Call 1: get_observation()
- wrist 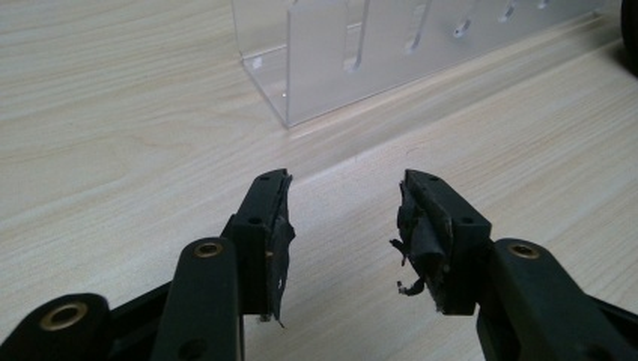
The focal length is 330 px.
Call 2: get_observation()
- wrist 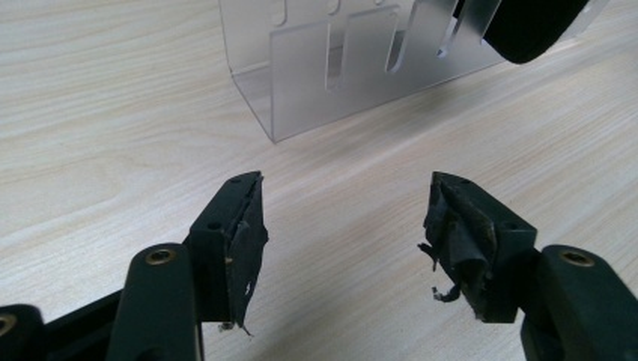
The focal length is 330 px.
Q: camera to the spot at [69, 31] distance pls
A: Approximately 227 mm.
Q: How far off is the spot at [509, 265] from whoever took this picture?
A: Approximately 71 mm.
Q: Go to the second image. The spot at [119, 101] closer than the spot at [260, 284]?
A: No.
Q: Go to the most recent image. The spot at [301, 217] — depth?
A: Approximately 163 mm.
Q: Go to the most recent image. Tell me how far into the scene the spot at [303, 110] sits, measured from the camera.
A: Approximately 172 mm.
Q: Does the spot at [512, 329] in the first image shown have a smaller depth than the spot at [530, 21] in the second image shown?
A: Yes.
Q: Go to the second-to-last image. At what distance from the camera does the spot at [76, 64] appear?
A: Approximately 196 mm.
